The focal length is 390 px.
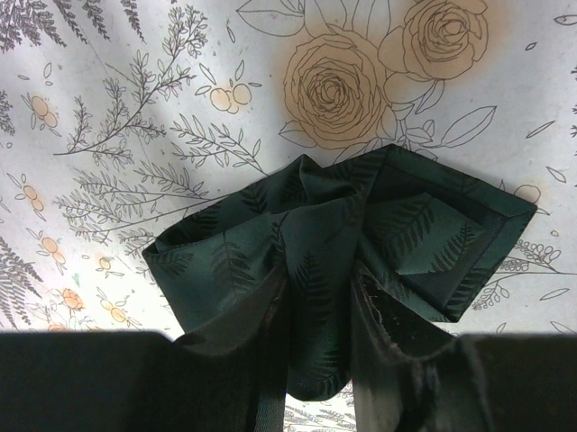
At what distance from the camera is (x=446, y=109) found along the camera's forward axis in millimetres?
128

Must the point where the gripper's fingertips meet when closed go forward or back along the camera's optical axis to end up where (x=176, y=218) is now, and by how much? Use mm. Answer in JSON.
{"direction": "forward", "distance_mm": 55}

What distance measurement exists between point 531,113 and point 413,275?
7.0cm

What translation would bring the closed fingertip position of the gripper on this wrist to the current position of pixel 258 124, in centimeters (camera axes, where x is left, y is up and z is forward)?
(2.5, 5.7, 1.2)

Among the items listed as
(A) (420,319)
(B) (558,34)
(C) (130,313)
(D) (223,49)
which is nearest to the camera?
(A) (420,319)

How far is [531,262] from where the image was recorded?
5.50 inches

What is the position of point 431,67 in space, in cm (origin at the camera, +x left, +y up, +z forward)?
(-4.7, 4.9, 12.5)

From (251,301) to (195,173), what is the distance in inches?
3.91

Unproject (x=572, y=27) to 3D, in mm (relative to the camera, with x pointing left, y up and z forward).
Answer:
(-82, 54, 105)

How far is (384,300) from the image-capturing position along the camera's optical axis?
99 mm

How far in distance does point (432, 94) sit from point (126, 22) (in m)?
0.12

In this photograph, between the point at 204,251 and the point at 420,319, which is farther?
the point at 204,251

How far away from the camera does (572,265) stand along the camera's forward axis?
0.439 ft

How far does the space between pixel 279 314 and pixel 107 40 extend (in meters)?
0.14

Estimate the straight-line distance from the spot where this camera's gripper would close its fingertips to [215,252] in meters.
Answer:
0.04

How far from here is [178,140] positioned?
0.18 meters

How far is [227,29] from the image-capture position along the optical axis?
14.7 cm

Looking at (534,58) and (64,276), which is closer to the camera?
(534,58)

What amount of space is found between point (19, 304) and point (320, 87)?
298mm

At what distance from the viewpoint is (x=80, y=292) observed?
0.891 ft

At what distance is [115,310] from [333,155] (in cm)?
19.2

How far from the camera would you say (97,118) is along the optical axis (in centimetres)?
19.3

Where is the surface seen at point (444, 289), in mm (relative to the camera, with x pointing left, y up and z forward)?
(-62, -29, 148)

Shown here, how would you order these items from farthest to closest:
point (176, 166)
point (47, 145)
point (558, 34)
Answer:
point (47, 145) → point (176, 166) → point (558, 34)

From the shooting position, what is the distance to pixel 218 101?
0.533 feet

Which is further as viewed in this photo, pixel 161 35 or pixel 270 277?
pixel 161 35

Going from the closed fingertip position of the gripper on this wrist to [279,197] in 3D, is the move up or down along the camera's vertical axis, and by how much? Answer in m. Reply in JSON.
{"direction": "up", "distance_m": 0.028}
